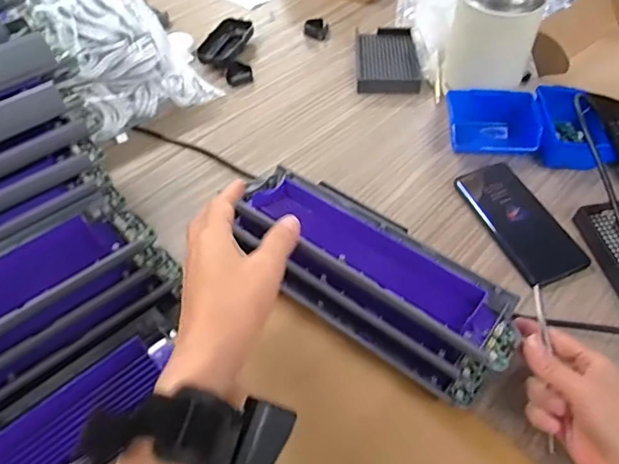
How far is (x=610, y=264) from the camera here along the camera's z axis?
0.483 metres

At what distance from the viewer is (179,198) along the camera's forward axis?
0.573m

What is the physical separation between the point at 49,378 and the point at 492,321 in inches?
14.16

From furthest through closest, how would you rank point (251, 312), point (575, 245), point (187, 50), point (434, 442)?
point (187, 50) → point (575, 245) → point (434, 442) → point (251, 312)

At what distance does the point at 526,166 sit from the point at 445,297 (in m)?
0.267

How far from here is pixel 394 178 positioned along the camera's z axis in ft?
1.936

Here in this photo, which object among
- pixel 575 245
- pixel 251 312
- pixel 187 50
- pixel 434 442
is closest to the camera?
pixel 251 312

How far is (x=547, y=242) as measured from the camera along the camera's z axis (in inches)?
19.72

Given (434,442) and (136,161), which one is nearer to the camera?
(434,442)

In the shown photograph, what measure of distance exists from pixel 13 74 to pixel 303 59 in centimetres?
45.2

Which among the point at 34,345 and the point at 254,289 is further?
the point at 34,345

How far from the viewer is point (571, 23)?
2.374 feet

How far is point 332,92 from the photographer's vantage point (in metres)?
0.684

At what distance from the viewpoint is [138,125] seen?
644mm

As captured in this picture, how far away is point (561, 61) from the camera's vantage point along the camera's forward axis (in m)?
0.599

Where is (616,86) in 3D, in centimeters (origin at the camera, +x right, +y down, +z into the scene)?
(48.5, -23.1, 73.5)

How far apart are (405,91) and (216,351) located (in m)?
0.533

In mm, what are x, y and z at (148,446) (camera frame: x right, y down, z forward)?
(-75, 101, 236)

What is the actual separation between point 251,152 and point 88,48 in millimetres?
213

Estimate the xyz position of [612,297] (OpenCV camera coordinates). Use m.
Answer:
(0.307, 0.067, 0.472)

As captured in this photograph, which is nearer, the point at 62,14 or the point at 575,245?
the point at 575,245

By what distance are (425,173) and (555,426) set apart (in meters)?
0.322

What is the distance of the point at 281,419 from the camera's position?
291mm
